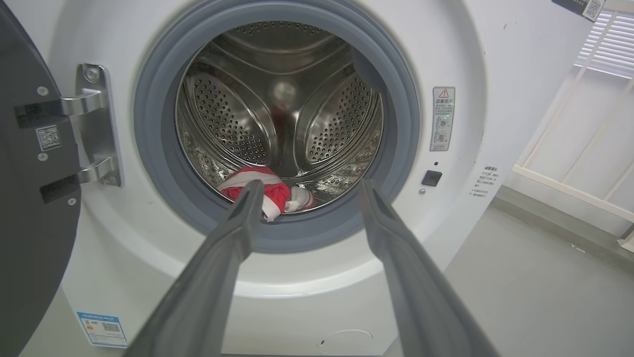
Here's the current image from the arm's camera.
depth of the point at (435, 207) = 35.7 cm
estimated depth of the point at (334, 72) = 61.8 cm
the point at (121, 148) compared to the point at (306, 132), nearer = the point at (121, 148)
the point at (532, 175) vs the point at (280, 192) closest = the point at (280, 192)
estimated 3D distance, the point at (435, 207) to the point at (540, 54) = 21.8 cm
estimated depth of the point at (540, 54) = 24.9 cm
